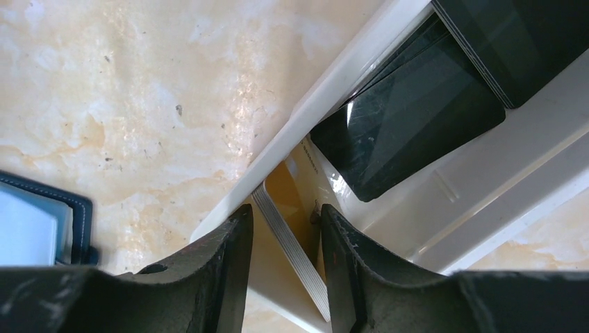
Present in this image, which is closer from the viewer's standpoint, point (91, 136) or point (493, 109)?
point (493, 109)

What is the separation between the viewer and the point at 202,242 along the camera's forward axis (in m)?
0.10

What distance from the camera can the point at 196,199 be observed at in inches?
7.64

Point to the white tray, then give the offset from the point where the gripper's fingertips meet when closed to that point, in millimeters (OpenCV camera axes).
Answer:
(485, 208), offset (90, -2, -15)

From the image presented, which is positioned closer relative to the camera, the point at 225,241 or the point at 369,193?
the point at 225,241

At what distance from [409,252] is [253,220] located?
0.08 meters

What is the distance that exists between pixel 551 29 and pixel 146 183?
9.12 inches

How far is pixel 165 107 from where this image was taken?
16.8 centimetres

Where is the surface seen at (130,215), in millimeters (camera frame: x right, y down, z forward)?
(-112, 32, 203)

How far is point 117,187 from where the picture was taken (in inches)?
7.63

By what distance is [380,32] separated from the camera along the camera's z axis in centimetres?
9.8

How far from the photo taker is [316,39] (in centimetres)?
14.8

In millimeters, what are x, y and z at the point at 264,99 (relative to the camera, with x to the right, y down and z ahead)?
(-16, -37, 163)

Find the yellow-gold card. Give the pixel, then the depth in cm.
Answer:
(285, 198), 15.0 cm

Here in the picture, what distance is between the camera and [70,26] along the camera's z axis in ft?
0.50

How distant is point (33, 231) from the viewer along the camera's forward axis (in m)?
0.19

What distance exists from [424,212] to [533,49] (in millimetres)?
94

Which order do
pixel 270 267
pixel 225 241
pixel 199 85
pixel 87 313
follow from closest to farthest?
pixel 87 313 < pixel 225 241 < pixel 270 267 < pixel 199 85

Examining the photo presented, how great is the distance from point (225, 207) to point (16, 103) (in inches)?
5.76
